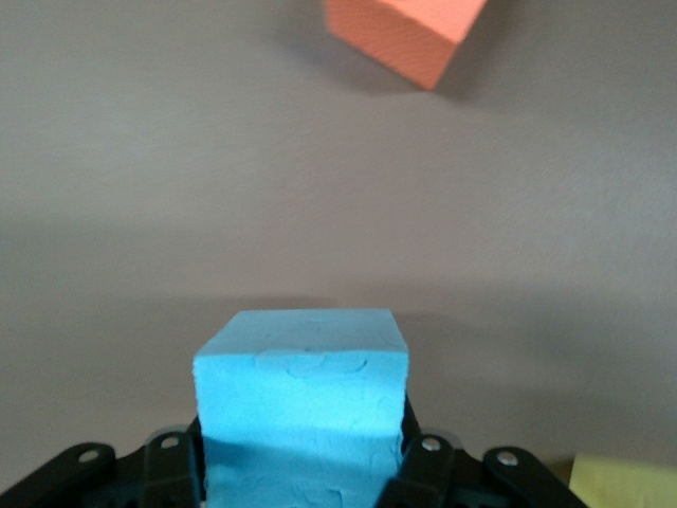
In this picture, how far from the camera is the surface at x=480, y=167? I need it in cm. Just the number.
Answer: 21.4
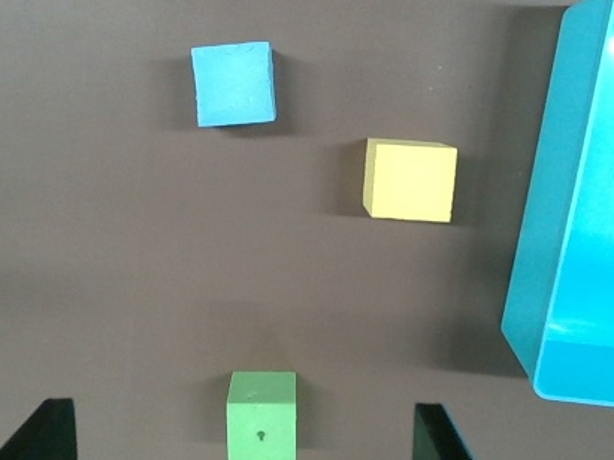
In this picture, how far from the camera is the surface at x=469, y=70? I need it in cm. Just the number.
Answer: 50.0
